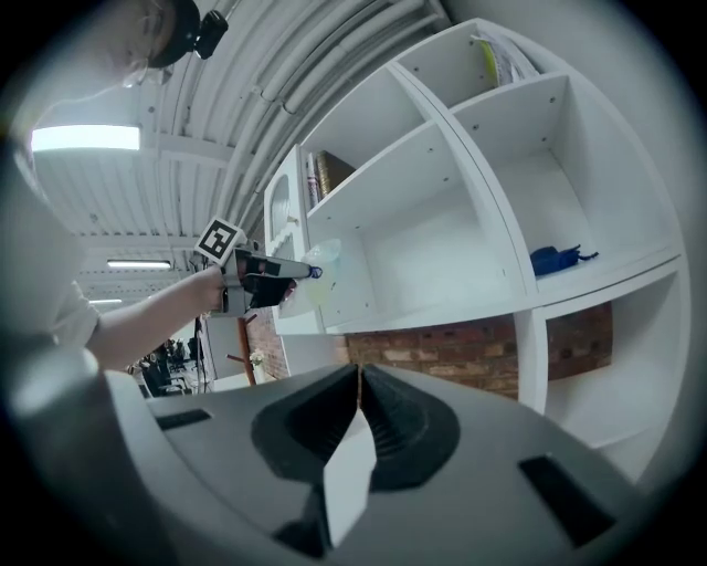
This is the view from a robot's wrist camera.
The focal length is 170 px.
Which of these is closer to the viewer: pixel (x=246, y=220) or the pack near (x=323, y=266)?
The pack near (x=323, y=266).
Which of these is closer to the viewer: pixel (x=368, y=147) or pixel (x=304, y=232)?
Pixel (x=304, y=232).
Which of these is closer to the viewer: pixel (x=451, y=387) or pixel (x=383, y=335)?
Pixel (x=451, y=387).
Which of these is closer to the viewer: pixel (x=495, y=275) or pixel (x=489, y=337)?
Pixel (x=495, y=275).
